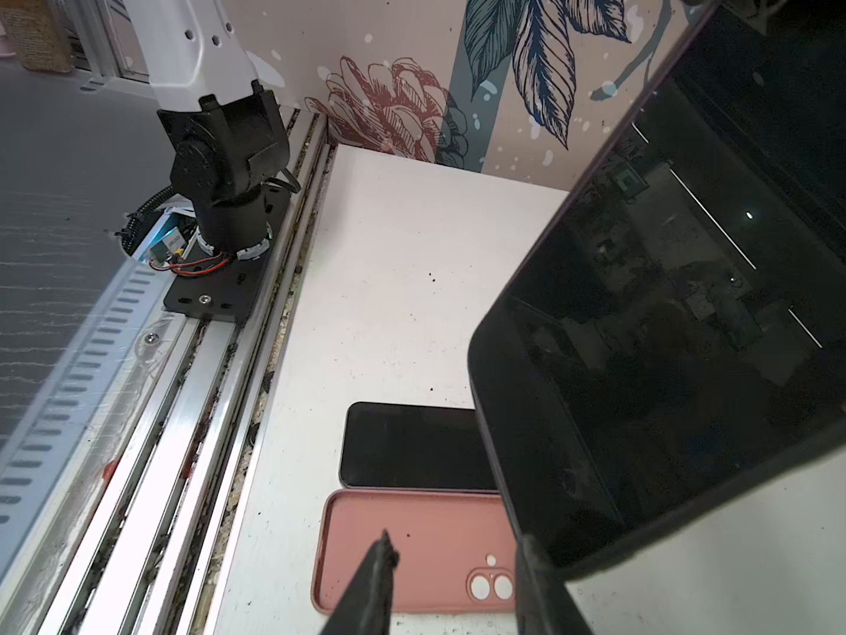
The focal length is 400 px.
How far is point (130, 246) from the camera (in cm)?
39.7
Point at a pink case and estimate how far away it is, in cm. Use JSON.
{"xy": [448, 531], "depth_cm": 30.6}
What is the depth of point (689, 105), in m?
0.08
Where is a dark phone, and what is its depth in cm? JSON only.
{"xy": [408, 447], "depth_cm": 33.5}
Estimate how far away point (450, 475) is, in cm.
32.8
